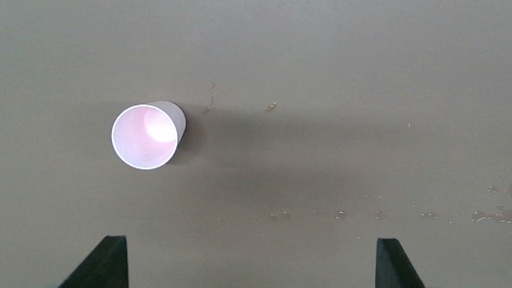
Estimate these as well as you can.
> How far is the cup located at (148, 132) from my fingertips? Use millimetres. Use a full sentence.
The distance separating the cup located at (148, 132) from the fingertips is 426 millimetres.
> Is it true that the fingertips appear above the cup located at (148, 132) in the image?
No.
